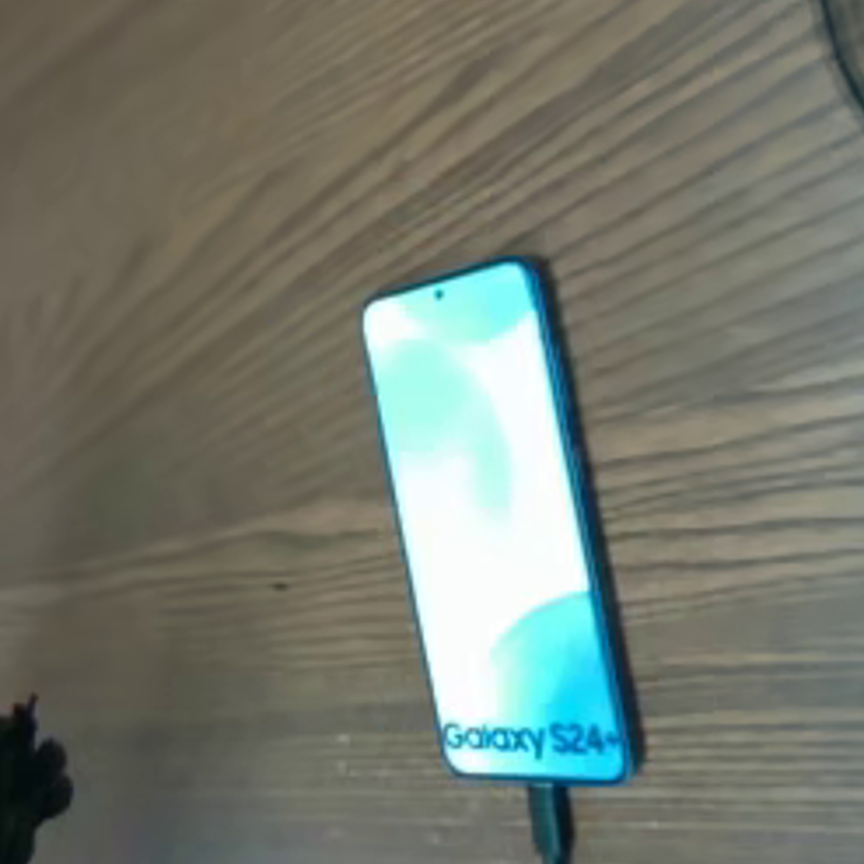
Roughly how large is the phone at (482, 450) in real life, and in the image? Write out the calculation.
True size ≈ 15.9 cm
Opposite edges: (449, 273), (544, 778)
Apparent size = sqrt((544 - 449)^2 + (778 - 273)^2) = 514 px
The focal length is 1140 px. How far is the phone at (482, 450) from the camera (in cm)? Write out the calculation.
Distance from the camera = focal length * true size / apparent size = 1140 * 15.9 / 514 = 35.3 cm
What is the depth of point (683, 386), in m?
0.32
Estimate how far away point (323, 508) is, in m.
0.41
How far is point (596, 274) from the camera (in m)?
0.33
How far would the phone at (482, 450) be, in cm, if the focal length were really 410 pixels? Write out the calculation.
Distance from the camera = focal length * true size / apparent size = 410 * 15.9 / 514 = 12.7 cm
